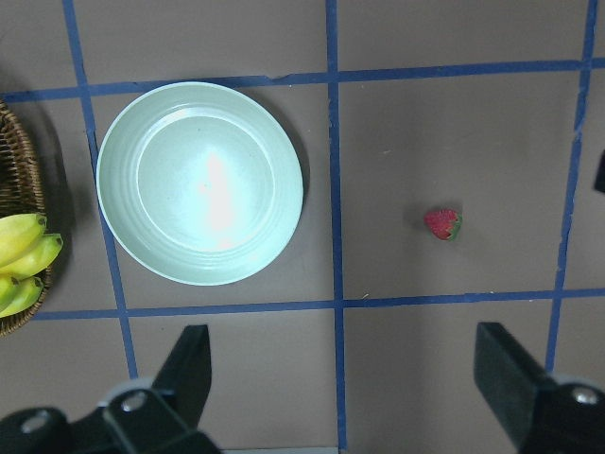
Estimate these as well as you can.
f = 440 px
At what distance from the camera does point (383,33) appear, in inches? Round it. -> 16 in
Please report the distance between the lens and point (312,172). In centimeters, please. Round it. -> 44 cm
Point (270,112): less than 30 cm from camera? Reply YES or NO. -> NO
